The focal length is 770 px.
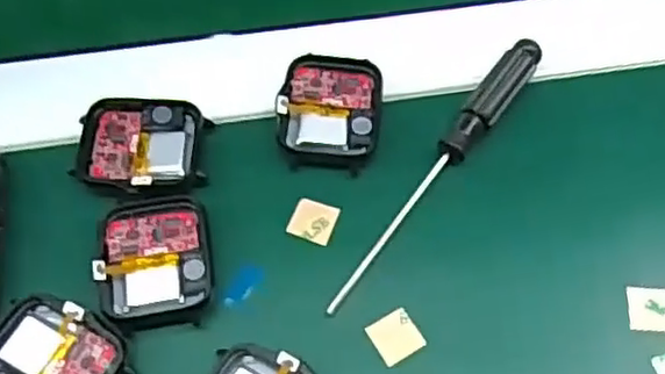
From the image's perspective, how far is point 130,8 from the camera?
1.956 ft

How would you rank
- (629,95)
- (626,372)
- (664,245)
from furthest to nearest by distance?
(629,95) → (664,245) → (626,372)

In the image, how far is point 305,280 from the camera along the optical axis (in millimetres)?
268

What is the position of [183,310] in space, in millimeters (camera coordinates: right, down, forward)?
(-49, 41, 257)

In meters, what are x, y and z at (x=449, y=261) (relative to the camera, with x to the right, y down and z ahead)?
(0.041, 0.026, 0.271)

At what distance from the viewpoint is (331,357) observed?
254 mm

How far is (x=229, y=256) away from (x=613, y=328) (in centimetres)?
13.4

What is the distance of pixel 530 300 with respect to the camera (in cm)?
26.4

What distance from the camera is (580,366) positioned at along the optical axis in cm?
25.3

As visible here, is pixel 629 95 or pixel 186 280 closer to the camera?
pixel 186 280

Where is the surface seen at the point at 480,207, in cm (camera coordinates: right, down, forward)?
(5.4, 0.7, 27.9)

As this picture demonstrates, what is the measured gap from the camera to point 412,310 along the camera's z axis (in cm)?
26.4

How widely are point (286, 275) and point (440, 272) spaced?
5.4 centimetres

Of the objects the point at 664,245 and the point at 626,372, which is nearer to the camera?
the point at 626,372

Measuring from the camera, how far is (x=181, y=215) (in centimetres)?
27.1

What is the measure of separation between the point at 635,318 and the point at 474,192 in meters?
0.070

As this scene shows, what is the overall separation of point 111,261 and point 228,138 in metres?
0.063

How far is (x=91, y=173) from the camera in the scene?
0.916 feet

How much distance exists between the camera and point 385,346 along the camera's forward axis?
0.843ft

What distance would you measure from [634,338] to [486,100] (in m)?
0.100

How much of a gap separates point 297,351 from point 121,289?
0.062m

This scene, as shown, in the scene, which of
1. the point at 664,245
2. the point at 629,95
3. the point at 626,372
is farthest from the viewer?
the point at 629,95
